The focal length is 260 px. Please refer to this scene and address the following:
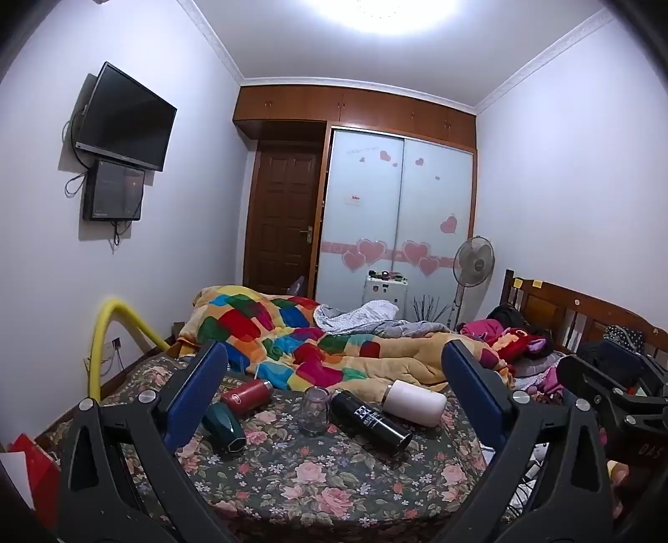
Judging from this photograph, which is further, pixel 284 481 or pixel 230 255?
pixel 230 255

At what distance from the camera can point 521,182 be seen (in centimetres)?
152.7

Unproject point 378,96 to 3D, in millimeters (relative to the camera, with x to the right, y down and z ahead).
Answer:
(451, -1782, 2183)

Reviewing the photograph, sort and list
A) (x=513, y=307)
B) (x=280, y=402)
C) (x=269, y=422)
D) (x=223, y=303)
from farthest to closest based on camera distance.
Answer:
(x=513, y=307) → (x=223, y=303) → (x=280, y=402) → (x=269, y=422)

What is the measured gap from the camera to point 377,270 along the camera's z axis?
97.04 inches

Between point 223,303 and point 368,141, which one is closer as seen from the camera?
point 223,303

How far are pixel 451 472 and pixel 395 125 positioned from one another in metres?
2.66

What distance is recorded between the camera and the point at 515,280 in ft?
4.96

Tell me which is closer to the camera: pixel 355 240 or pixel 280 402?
pixel 280 402

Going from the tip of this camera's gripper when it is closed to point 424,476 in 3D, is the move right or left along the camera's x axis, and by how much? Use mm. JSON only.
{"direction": "right", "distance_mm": 171}

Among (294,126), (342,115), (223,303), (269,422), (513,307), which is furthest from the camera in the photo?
(294,126)

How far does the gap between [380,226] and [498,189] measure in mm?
1195

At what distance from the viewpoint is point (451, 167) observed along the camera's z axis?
2.31m

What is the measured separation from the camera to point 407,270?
244.7 centimetres

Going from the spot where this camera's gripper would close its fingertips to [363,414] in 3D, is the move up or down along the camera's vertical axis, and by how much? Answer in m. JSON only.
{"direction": "down", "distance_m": 0.261}

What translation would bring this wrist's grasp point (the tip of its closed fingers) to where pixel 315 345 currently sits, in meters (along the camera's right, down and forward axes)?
(-0.077, 0.268, 0.868)

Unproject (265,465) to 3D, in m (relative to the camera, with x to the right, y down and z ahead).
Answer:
(-0.128, 0.362, 0.361)

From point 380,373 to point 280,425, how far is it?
0.49 meters

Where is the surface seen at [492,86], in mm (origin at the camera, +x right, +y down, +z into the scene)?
(1474, -1707, 1584)

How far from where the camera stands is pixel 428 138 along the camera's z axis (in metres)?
2.24

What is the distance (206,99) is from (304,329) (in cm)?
202.8

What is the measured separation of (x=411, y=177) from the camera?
2338 millimetres

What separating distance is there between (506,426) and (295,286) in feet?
9.47

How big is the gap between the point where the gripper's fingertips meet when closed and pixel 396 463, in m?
0.45

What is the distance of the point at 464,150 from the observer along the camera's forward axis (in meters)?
2.26

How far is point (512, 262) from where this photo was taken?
1667mm

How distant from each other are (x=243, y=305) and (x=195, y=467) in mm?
813
